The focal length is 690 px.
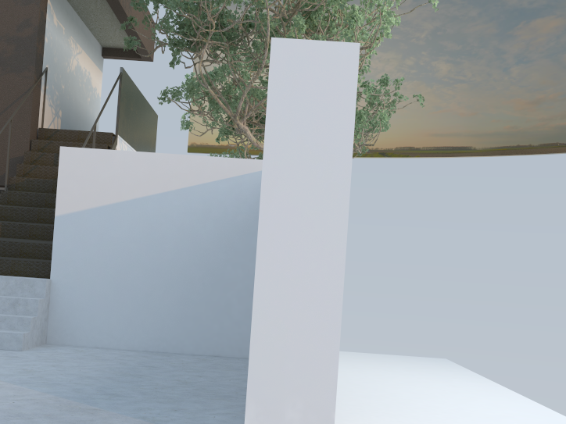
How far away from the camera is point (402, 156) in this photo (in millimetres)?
20917

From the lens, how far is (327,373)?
368cm

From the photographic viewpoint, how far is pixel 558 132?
18892 millimetres

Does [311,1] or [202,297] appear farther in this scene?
[311,1]

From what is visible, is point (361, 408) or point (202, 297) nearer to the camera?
point (202, 297)

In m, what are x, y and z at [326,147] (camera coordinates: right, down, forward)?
(0.24, -0.35, 3.80)

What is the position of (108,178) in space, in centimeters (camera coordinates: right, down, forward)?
(-198, -38, 781)

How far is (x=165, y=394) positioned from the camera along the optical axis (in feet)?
16.6

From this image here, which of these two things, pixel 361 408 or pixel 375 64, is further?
pixel 375 64

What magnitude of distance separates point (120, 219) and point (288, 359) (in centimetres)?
455

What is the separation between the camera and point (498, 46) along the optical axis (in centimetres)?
2010

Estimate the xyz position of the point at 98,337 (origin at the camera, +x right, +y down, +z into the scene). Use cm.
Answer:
(-208, 142, 765)

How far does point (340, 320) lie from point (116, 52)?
1123 centimetres

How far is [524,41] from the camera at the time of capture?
1973 cm

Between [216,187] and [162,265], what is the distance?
1065mm

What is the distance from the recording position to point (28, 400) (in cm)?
447

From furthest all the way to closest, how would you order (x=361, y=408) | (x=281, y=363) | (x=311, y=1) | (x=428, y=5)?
(x=428, y=5) > (x=311, y=1) > (x=361, y=408) > (x=281, y=363)

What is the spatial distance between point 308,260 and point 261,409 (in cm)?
85

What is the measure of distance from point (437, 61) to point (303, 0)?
41.2 feet

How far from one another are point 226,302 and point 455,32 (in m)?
15.5

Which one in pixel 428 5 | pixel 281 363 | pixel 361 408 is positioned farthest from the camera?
pixel 428 5

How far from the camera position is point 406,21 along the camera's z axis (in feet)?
70.1

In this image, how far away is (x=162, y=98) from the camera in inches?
420
